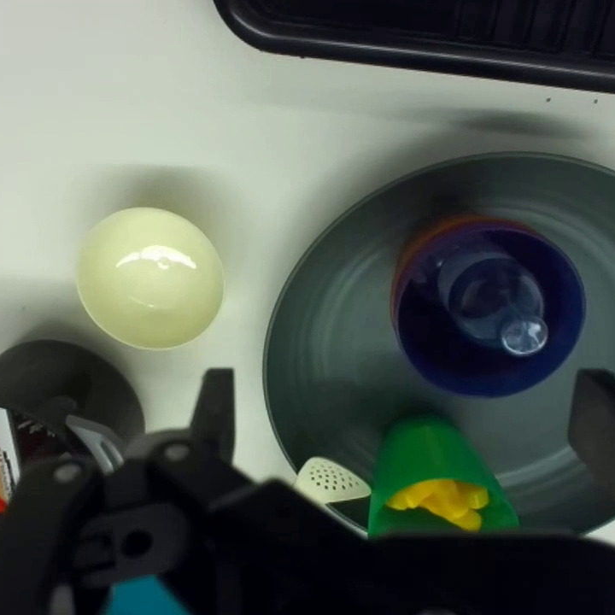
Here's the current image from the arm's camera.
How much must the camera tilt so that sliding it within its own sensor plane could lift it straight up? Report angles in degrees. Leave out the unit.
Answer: 69
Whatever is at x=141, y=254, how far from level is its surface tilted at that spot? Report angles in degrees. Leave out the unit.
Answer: 21
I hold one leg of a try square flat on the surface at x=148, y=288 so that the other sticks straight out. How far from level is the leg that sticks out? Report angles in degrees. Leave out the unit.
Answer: 75
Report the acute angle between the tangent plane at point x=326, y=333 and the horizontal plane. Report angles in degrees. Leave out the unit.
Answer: 12
